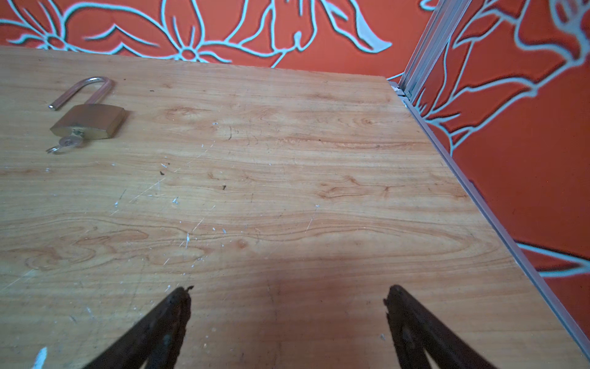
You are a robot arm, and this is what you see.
Okay, how far behind the spot at (485, 209) does the spot at (101, 27) sit? 7.5 cm
Which sits closer to the camera, the spot at (339, 190) or the spot at (289, 117), in this frame? the spot at (339, 190)
Estimate depth: the spot at (408, 117). 34.2 cm
Please verify whether the lens is less than 77 cm from the spot at (155, 17). yes
Camera-to-spot at (531, 85) range? 25.9 cm
For the log: distance between the spot at (339, 190) and the spot at (485, 209)? 23.4 cm
